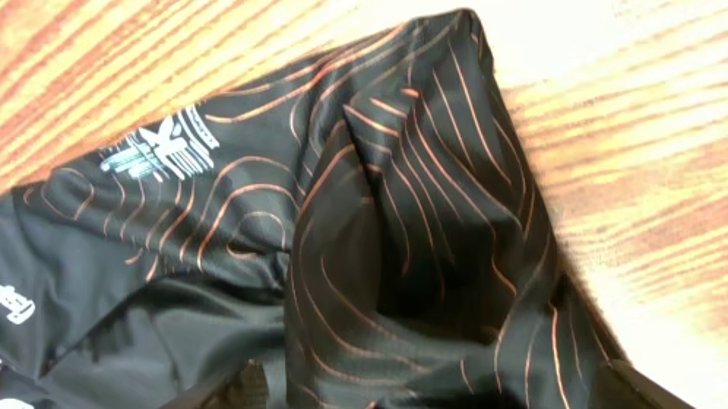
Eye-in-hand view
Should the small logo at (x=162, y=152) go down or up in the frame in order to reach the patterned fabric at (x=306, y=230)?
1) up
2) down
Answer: 2) down
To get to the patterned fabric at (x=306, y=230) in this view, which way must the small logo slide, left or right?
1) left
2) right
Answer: 2) right
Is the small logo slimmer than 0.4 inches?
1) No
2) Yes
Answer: 1) No
